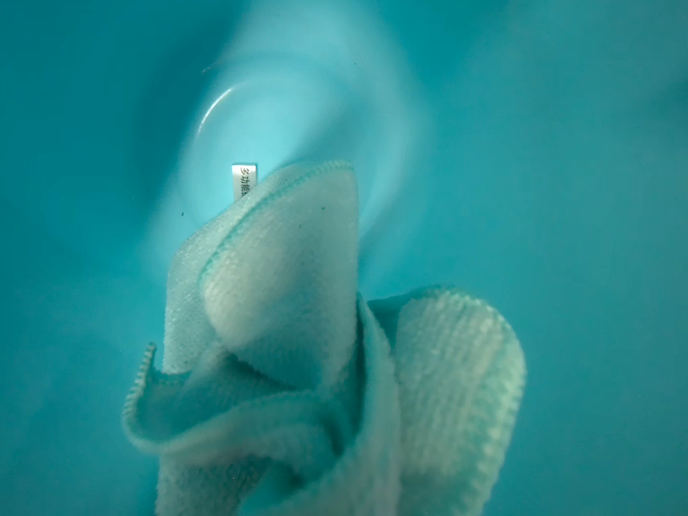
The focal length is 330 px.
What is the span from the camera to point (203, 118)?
0.492 ft

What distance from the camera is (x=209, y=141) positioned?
15.5 centimetres

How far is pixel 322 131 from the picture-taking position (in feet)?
0.51

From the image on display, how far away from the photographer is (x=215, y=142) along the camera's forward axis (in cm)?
15.5

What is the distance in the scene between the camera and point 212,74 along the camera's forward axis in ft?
0.46

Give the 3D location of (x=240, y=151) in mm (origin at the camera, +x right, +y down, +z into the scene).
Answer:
(-51, -49, 158)

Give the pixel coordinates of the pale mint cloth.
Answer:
(290, 289)

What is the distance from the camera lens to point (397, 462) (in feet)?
0.23

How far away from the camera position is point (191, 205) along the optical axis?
16.1 centimetres

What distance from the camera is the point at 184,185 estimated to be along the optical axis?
157mm
